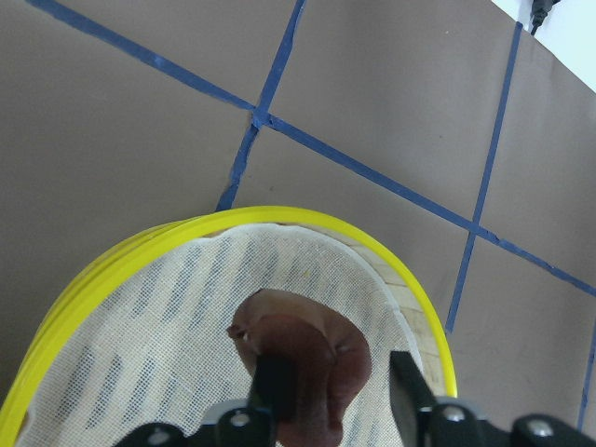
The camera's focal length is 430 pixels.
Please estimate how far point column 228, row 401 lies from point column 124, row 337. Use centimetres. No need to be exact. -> Around 15 cm
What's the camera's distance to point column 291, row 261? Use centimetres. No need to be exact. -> Around 29 cm
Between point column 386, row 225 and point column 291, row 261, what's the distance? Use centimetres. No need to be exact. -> Around 12 cm
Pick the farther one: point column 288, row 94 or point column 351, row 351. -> Point column 288, row 94
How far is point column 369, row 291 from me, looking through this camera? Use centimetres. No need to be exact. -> Around 30 cm
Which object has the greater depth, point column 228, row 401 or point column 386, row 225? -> Point column 386, row 225
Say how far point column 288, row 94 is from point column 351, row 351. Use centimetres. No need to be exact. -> Around 24 cm
